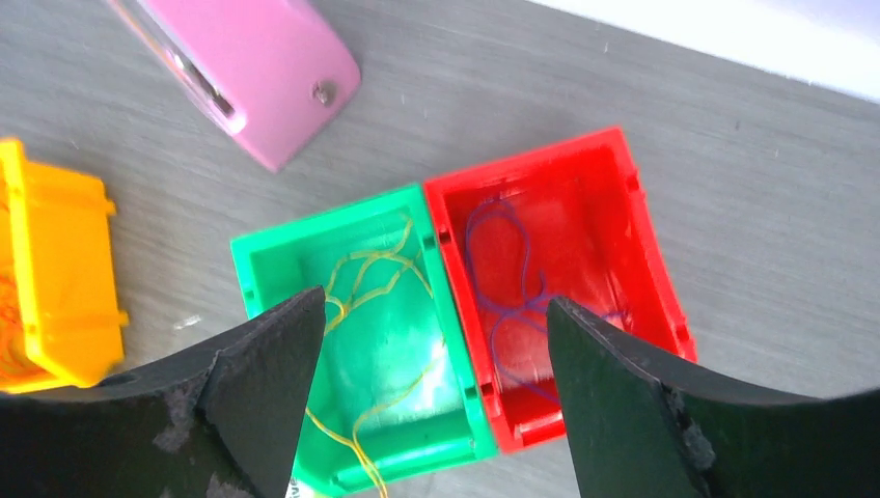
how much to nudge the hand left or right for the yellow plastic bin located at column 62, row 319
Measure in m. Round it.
For the fingers to line up with the yellow plastic bin, the hand should shift 0.25 meters left.
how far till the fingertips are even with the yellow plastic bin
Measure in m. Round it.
The yellow plastic bin lies ahead of the gripper tips, along the gripper axis, by 0.07 meters.
